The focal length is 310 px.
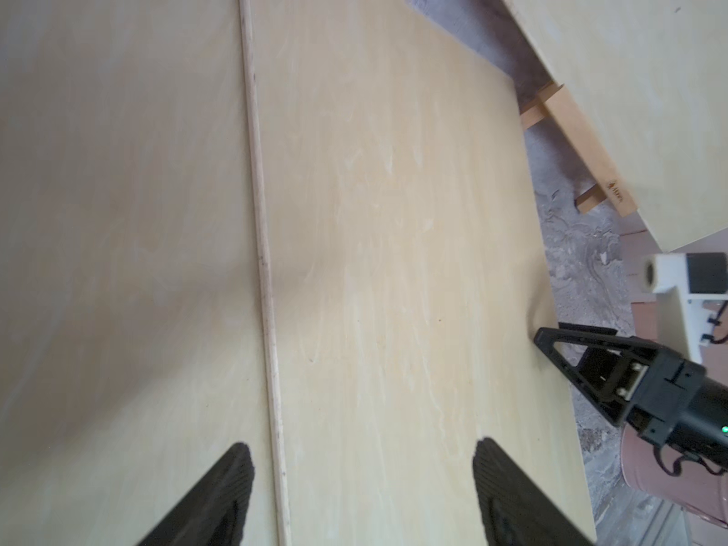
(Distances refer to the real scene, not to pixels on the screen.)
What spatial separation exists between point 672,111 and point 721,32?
5.8 cm

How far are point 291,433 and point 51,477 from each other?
0.093 m

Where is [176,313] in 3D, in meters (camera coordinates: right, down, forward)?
(-0.076, 0.016, 0.124)

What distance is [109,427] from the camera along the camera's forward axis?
124 millimetres

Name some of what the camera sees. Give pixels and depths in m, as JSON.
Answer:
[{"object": "pink pot", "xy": [681, 482], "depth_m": 0.387}, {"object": "wooden easel ledge", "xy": [582, 142], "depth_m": 0.326}]

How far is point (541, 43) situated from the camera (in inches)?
10.85

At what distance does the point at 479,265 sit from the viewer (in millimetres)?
240

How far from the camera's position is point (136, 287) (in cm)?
11.8

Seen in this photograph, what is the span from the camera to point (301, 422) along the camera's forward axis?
140 millimetres

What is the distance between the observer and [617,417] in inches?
9.30

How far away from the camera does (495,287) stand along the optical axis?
0.808 ft

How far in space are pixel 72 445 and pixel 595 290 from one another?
54.2 centimetres

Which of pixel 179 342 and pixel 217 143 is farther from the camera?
pixel 217 143

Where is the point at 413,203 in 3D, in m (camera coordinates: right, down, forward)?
(0.034, -0.044, 0.210)

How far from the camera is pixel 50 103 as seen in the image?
125 mm

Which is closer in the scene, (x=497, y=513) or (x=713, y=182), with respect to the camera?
(x=497, y=513)

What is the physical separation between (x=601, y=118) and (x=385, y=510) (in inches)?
14.95

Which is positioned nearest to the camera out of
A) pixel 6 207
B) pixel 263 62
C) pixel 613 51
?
pixel 6 207
